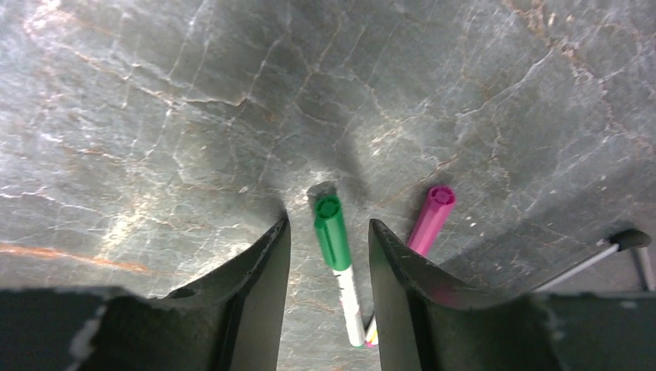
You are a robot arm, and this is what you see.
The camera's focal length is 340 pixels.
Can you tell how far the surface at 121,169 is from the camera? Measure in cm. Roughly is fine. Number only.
11
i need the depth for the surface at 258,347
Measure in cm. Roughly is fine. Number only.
9
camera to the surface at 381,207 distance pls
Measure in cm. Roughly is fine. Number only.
16
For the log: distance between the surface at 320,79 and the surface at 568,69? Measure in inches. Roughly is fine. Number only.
4
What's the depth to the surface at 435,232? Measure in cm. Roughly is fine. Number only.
16
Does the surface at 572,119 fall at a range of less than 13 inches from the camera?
yes
